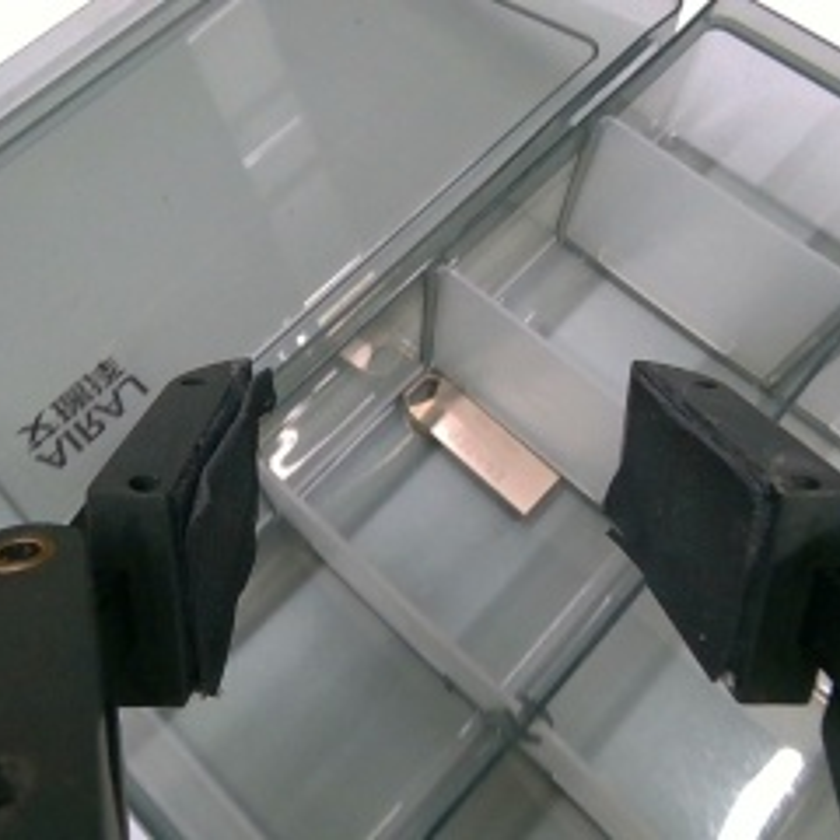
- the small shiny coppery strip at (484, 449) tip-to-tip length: 3.8 cm
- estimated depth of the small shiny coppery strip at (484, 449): 16.6 cm
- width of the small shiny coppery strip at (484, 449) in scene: 1.3 cm
